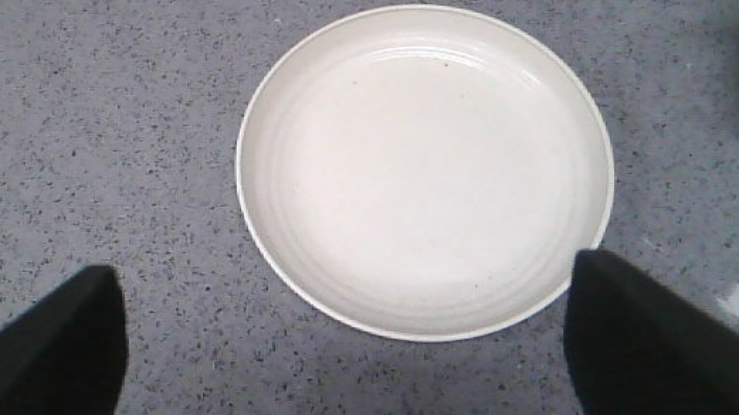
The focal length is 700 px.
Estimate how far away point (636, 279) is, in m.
0.105
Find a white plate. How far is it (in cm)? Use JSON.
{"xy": [424, 156], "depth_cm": 39.3}
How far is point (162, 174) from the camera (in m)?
0.404
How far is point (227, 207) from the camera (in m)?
0.391
